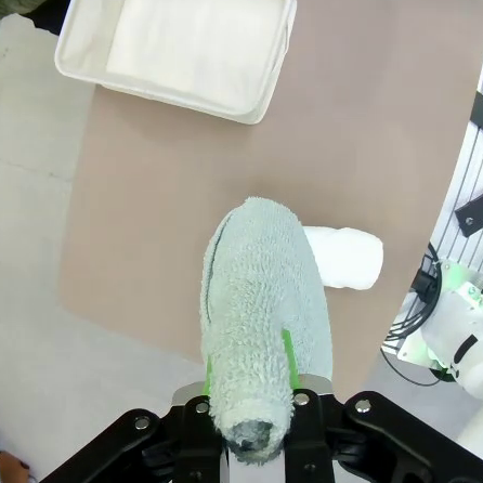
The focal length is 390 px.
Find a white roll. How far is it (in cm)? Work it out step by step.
Location: (349, 255)
Edge pixels: (342, 286), (344, 228)
Span in the image = sqrt((344 - 342)^2 + (286 - 228)^2) = 58 px
Physical span ≈ 8.5 cm
Distance from the camera = focal length * physical span / span in the image = 390 * 8.5 / 58 = 57.2 cm
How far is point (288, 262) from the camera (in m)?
0.169
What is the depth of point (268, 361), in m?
0.114
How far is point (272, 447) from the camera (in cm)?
9.7
